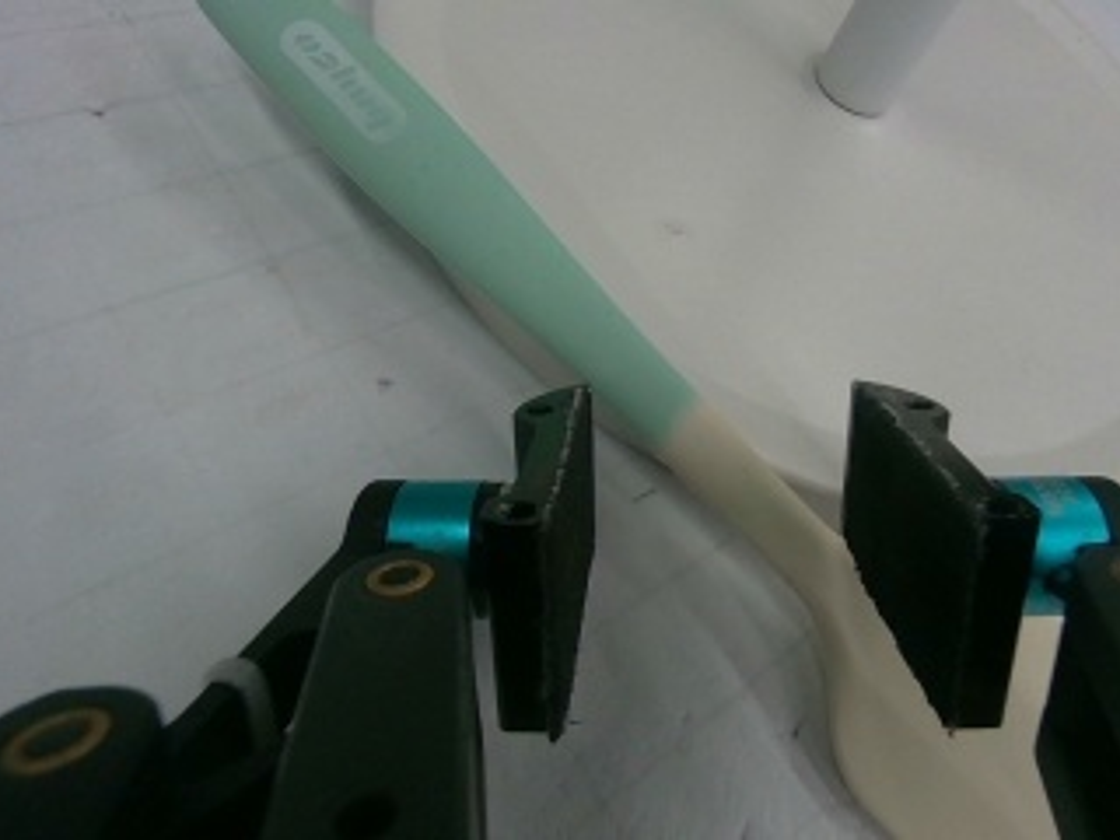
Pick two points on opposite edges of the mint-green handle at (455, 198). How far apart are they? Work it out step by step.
True span ≈ 1.7 cm
Edge pixels: (417, 237), (491, 163)
Span in the image = √((491 - 417)² + (237 - 163)²) = 105 px
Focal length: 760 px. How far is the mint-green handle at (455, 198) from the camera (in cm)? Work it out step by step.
Depth = focal length × true span / span in the image = 760 × 1.7 / 105 = 12.3 cm
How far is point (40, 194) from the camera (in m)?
0.117
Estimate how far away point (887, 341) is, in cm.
14.4
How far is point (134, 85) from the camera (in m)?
0.132
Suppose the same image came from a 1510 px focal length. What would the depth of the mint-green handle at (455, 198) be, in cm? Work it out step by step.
Depth = focal length × true span / span in the image = 1510 × 1.7 / 105 = 24.4 cm
